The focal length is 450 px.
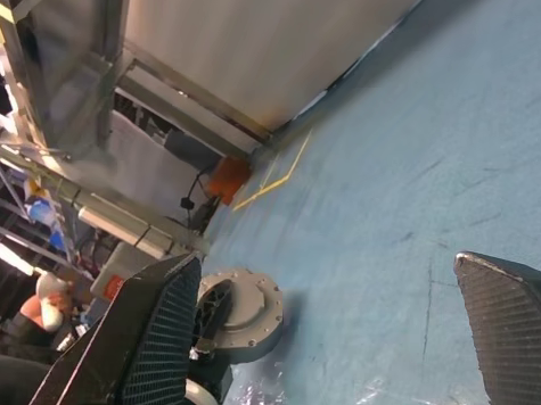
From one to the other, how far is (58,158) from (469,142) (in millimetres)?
856

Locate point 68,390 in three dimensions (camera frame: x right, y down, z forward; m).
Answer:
(-0.028, 0.026, 0.061)

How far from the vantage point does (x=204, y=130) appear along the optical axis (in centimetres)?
120.6

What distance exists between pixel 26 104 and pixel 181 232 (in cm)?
42.1

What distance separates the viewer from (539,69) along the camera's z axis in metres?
0.299

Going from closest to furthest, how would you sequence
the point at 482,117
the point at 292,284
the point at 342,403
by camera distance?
the point at 342,403, the point at 482,117, the point at 292,284

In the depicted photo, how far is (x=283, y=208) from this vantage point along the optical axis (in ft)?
2.241

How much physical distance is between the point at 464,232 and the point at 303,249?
24.9cm

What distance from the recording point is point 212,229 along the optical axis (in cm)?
116.8

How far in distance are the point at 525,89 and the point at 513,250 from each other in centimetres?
12.9

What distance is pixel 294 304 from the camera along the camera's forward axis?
444 mm

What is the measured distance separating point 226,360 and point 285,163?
1.686 feet

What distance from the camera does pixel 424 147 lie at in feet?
1.267

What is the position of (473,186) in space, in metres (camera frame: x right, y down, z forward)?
(0.134, -0.011, 0.295)

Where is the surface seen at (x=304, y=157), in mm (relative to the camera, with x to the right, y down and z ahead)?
(56, -72, 739)

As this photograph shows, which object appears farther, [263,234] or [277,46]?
[277,46]

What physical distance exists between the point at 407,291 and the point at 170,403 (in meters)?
0.241

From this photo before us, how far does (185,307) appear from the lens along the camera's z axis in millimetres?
94

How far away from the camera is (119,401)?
0.199 feet

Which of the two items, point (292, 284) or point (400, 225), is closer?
point (400, 225)

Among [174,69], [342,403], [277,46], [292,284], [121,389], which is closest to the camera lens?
[121,389]

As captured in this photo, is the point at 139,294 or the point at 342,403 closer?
the point at 139,294

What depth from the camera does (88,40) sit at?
2.797 ft
